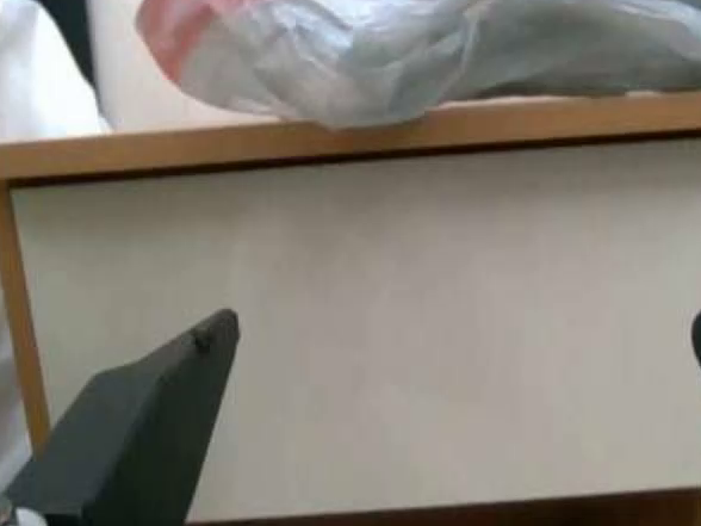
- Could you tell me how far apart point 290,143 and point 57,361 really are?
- My estimate is 15.9 cm.
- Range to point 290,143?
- Somewhere near 28.1 cm.
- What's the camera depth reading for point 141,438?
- Looks like 9.3 cm.
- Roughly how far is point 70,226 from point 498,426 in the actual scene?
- Close to 23.3 cm.
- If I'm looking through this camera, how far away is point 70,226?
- 31.2 cm, roughly.
